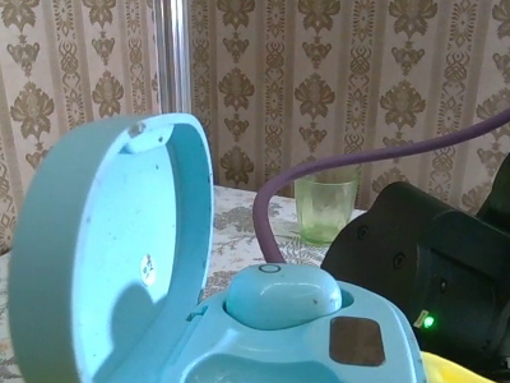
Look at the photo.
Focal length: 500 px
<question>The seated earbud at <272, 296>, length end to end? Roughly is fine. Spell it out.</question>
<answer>one inch</answer>
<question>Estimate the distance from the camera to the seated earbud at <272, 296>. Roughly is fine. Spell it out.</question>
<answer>four inches</answer>
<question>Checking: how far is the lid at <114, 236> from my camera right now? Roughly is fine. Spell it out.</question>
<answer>three inches</answer>
